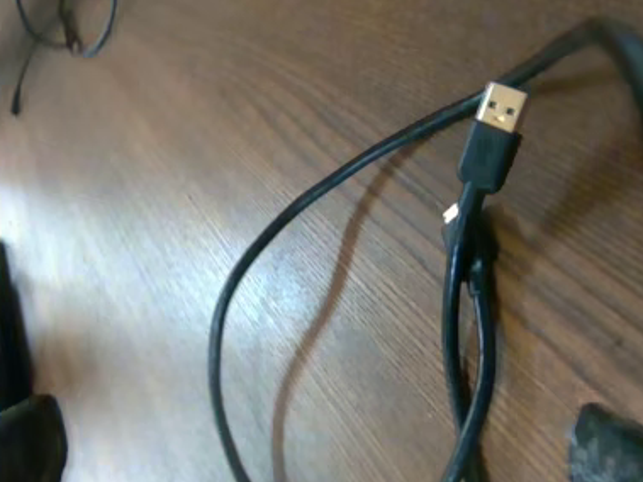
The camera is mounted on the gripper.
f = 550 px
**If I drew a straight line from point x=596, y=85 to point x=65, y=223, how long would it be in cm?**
About 48.3 cm.

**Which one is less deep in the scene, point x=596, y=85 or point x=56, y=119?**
Point x=596, y=85.

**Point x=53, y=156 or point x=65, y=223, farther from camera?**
Point x=53, y=156.

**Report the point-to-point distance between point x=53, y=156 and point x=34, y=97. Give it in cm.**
About 18.0 cm.

